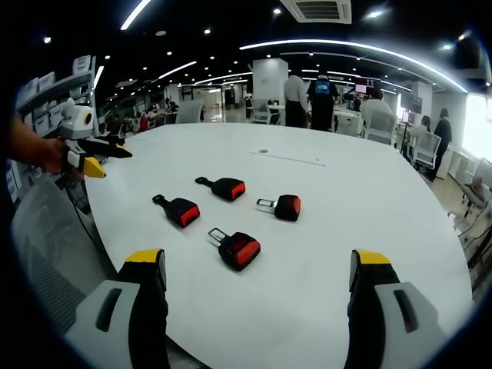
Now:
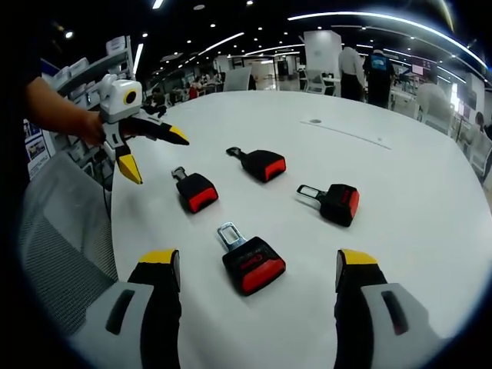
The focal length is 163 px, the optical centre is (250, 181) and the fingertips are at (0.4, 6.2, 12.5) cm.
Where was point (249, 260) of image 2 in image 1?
[237, 244]
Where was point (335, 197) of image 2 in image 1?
[283, 203]
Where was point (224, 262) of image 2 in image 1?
[220, 252]
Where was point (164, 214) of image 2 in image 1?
[157, 231]
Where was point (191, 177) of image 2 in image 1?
[174, 201]
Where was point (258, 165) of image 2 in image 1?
[225, 189]
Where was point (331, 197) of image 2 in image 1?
[281, 204]
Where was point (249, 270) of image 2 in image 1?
[239, 249]
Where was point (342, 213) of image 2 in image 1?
[290, 212]
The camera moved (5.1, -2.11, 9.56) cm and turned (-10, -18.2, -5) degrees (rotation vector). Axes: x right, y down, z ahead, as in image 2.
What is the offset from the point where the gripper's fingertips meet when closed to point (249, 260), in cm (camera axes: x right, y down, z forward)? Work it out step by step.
In image 1: (237, 244)
Lens distortion: small
Corrected for the turn = (237, 244) rotated by (10, 18.2, 5) degrees = (285, 215)
Shift in y = 215 - 260 = -45 px
Pixels from centre = 215 - 181 = 34 px
Depth = (focal length · move down - pixels from centre · move ahead) / shift = (163 · (-2.11) - 34 · 9.56) / (-45) = (-343.93 - 325.04) / (-45) = -668.97 / (-45) = 14.9 cm
Right of the camera ≈ -0.1 cm
Down from the camera ≈ 7.9 cm
From the fingertips = (right, down, depth) - fingertips = (-0.1, 7.9, 14.9) - (0.4, 6.2, 12.5) = (-0.5, 1.7, 2.4) cm
If I closed now, would that point be between the fingertips? no
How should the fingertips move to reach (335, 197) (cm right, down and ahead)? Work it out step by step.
In image 1: (283, 203)
Lens distortion: too large to triangulate
Depth by eye ≈ 19.2 cm
Right of the camera ≈ 11.1 cm
Down from the camera ≈ 2.1 cm
From the fingertips = (right, down, depth) - fingertips = (11.1, 2.1, 19.2) - (0.4, 6.2, 12.5) = (10.7, -4.1, 6.7) cm
If I closed now, would that point be between the fingertips? no
